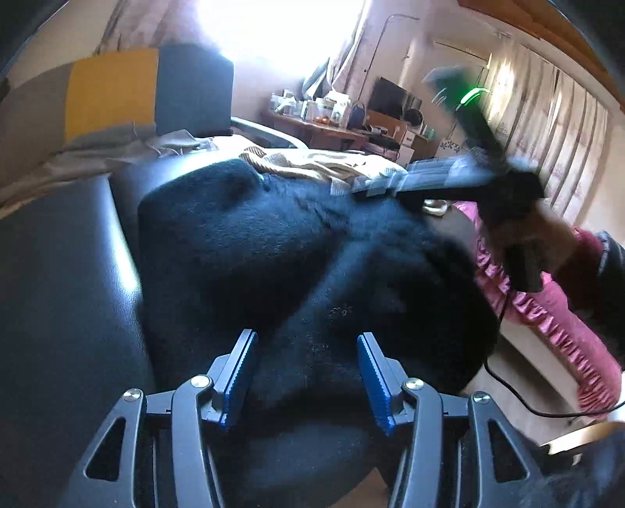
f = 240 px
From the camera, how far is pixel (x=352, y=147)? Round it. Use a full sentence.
Along the camera's viewing axis, pixel (x=352, y=147) is 55 inches out.
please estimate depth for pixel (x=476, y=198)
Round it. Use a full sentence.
Measured from the camera, pixel (x=476, y=198) is 5 inches away.
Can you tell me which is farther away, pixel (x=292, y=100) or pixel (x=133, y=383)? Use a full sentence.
Between pixel (x=292, y=100) and pixel (x=133, y=383), the one lying at greater depth is pixel (x=292, y=100).
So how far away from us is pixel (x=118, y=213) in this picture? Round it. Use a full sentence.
The image puts pixel (x=118, y=213) at a depth of 10 inches.
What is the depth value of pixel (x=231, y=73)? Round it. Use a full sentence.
The camera is separated from pixel (x=231, y=73) by 31 inches.
